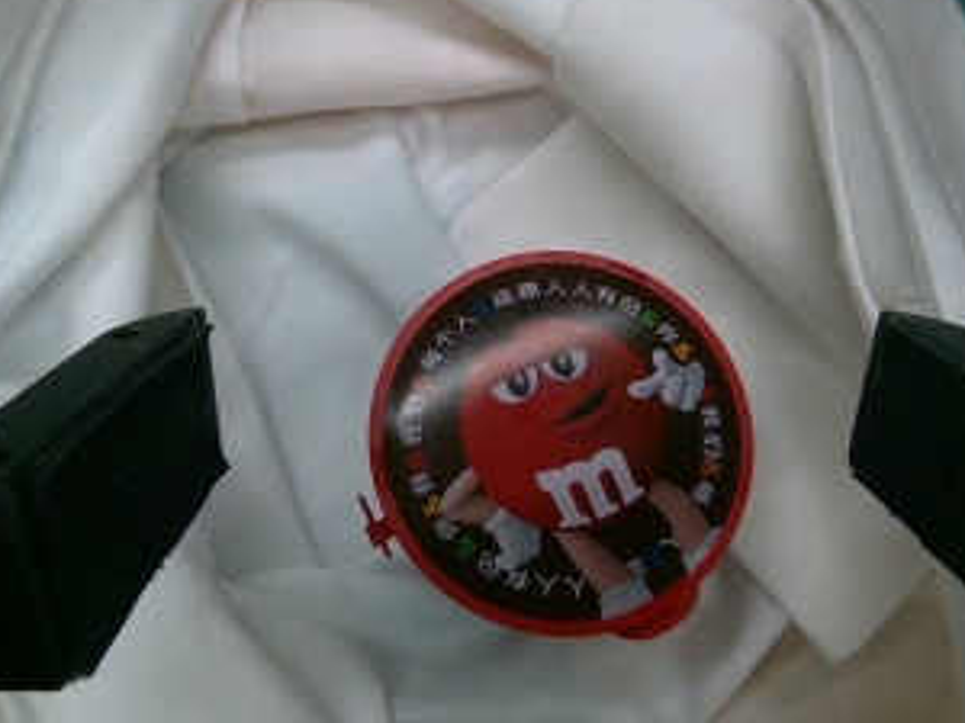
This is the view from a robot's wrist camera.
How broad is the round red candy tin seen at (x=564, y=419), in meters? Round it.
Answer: 0.06 meters
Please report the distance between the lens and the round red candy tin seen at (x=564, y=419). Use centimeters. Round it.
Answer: The camera is 11 centimeters from the round red candy tin seen at (x=564, y=419).
